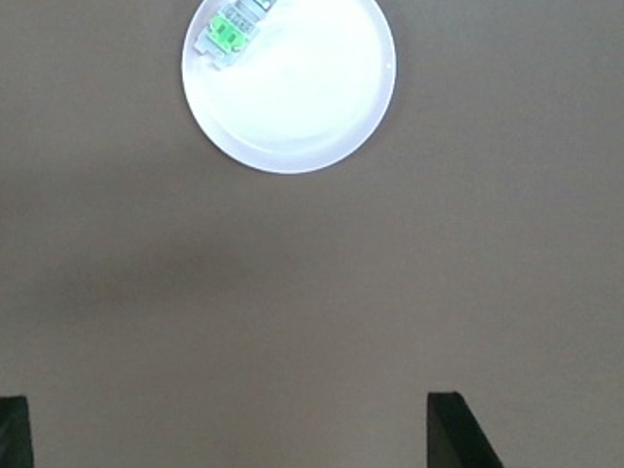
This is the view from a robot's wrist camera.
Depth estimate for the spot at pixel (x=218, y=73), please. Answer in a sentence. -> The depth of the spot at pixel (x=218, y=73) is 58.1 centimetres.
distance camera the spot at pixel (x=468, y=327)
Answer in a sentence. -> Judging by eye, the spot at pixel (x=468, y=327) is 65.7 centimetres from the camera.
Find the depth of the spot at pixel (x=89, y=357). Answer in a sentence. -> From where the picture was taken, the spot at pixel (x=89, y=357) is about 64.7 centimetres away.
